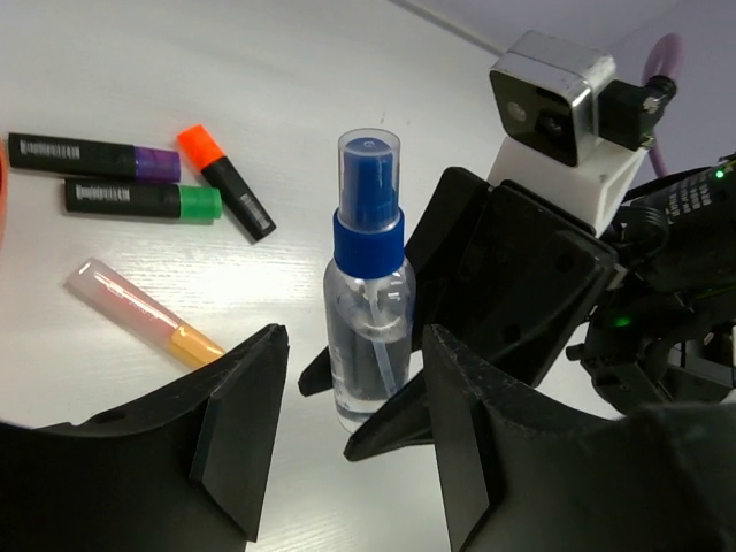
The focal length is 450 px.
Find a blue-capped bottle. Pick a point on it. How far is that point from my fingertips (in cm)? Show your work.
Where the fingertips would meet: pixel (353, 331), depth ≈ 14.9 cm
Blue-capped bottle: pixel (369, 276), depth ≈ 13.8 cm
Ahead = object depth - fingertip depth = 13.8 - 14.9 = -1.1 cm
Right of the fingertips ≈ 0.5 cm
Down from the fingertips ≈ -1.8 cm
Straight-line distance = √(ahead² + right² + down²) = √((-1.1)² + 0.5² + (-1.8)²) = 2.2 cm
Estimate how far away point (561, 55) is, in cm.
16.1
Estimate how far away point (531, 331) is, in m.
0.170
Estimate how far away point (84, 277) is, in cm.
29.4
